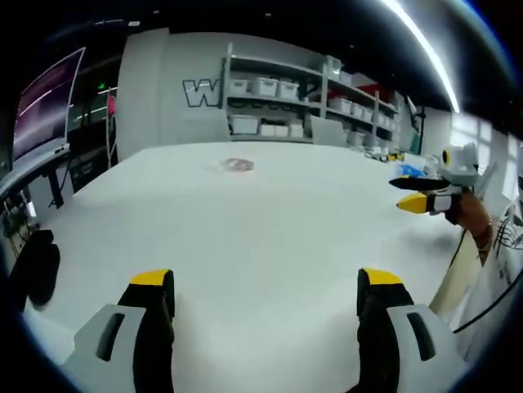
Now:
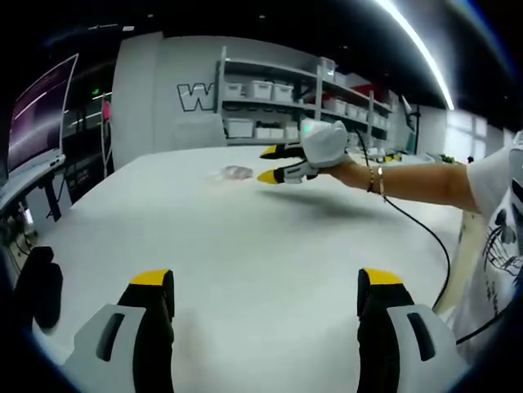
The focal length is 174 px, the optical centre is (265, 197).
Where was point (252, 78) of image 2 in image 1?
[258, 75]
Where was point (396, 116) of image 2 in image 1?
[402, 117]
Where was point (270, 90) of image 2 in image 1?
[275, 87]
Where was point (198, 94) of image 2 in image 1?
[203, 90]
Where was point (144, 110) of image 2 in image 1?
[149, 105]
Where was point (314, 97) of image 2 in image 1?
[319, 95]
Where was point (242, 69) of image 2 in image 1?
[247, 66]
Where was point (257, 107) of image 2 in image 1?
[262, 104]
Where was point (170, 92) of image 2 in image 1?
[175, 87]
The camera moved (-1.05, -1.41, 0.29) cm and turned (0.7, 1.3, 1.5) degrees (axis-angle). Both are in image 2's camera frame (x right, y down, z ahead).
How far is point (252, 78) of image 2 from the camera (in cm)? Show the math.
Same point in image 1: (258, 75)
Lens distortion: too large to triangulate
Depth ≈ 238.2 cm
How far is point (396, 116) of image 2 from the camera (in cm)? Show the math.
Same point in image 1: (402, 117)
Lens distortion: too large to triangulate
Depth ≈ 343.8 cm
